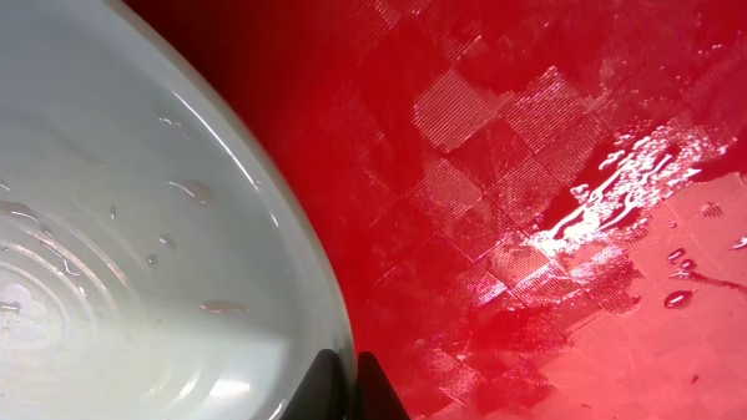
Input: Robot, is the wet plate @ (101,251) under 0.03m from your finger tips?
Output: No.
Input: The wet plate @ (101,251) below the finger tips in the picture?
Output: No.
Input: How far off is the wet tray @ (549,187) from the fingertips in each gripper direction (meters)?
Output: 0.044m to the right / 0.042m up / 0.010m forward.
